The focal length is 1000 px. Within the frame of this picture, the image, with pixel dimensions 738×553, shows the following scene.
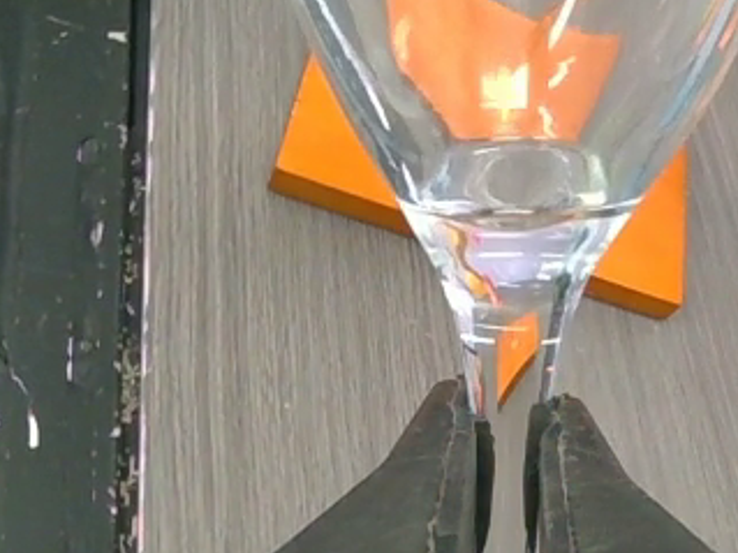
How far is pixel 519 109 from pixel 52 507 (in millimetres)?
329

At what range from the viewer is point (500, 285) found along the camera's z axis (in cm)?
11.3

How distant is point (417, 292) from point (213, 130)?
12.2 centimetres

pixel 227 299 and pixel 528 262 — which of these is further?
pixel 227 299

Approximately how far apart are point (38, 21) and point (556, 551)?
454 mm

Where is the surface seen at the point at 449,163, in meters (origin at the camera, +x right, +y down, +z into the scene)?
(0.009, -0.012, 0.109)

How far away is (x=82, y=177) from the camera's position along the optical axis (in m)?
0.458

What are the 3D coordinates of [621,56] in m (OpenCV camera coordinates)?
(0.026, -0.023, 0.102)

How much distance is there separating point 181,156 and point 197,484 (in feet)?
0.505

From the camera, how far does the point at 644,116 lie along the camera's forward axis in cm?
10.5

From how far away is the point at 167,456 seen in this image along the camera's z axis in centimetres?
40.9

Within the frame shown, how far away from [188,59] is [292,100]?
52 millimetres

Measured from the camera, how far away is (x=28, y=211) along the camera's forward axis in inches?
17.41

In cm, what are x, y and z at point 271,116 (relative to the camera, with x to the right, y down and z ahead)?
(-4.4, -7.7, 50.1)

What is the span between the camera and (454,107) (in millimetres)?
106

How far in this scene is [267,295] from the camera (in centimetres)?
45.4

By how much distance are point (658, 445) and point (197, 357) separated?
22.0cm

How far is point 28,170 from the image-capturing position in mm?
451

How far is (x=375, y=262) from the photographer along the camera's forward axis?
477 mm
